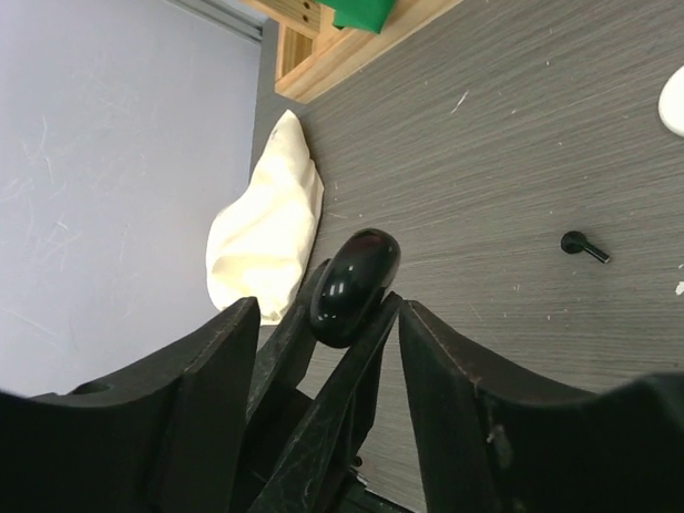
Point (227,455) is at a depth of 11.1 centimeters.
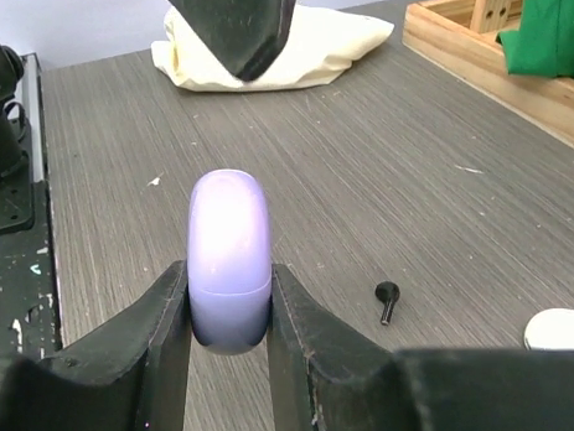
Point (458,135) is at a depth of 50.7 centimeters.
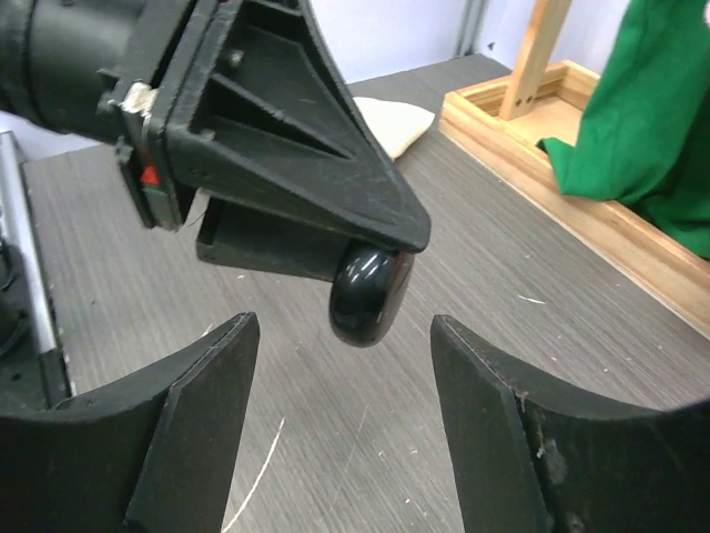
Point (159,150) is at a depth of 11.4 centimeters.
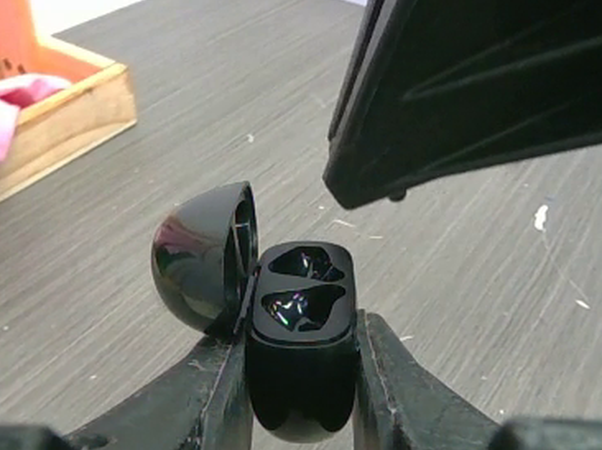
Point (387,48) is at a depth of 14.3 centimeters.
